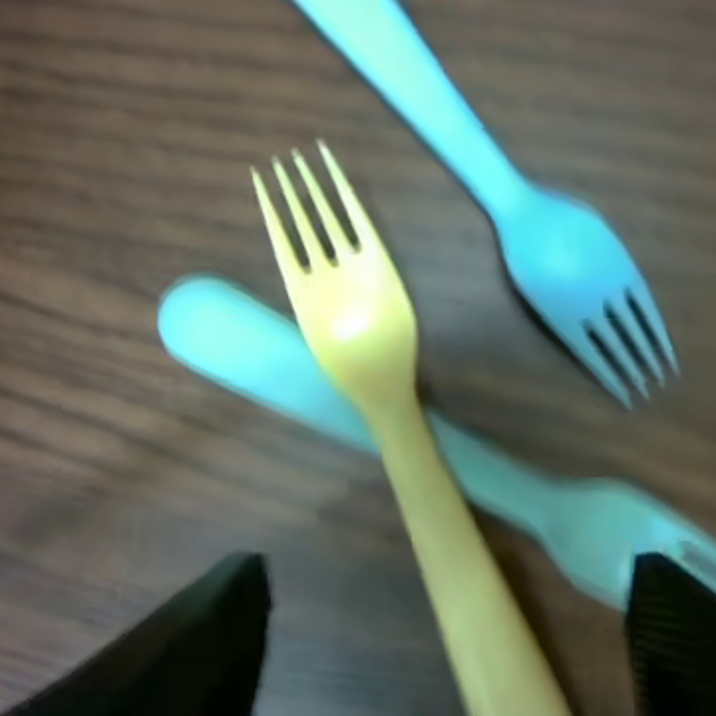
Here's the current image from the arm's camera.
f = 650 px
Operator: Drawing a vertical line through the teal utensil at 595,520, how many of the yellow fork at 349,297 and the teal utensil at 595,520 lie strictly to its right in the picture: one or none?
Robot: none
Operator: If a zoomed-in crop is centered on the yellow fork at 349,297 and I want it on the teal utensil at 595,520 instead, which way do I slide the crop, right or left?
Robot: right
